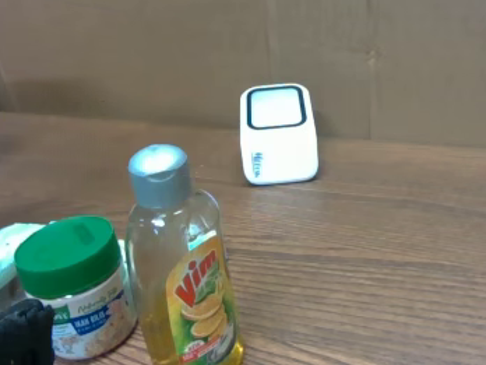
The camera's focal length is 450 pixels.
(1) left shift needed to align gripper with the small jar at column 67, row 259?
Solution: Yes.
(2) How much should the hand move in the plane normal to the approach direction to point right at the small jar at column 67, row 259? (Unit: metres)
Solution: Left 0.149 m; down 0.112 m.
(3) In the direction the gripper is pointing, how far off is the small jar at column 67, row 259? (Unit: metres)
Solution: 0.170 m.
